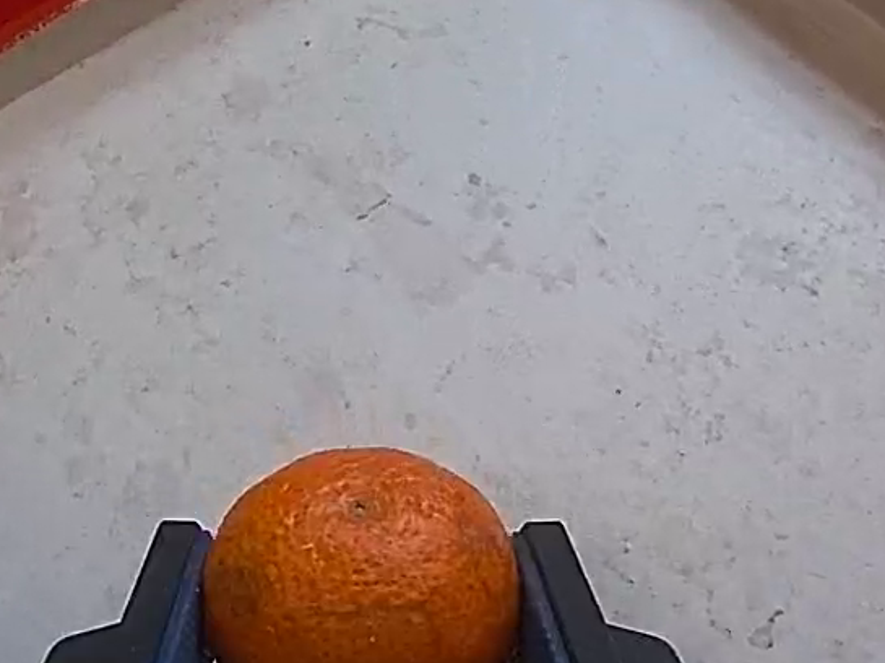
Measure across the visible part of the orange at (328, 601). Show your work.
Physical size ≈ 3.5 cm
Opposite edges: (203, 601), (518, 601)
Size in the image = 518 − 203 = 315 px
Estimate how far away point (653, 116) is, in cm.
16.8
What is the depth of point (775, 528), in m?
0.126
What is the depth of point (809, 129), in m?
0.161
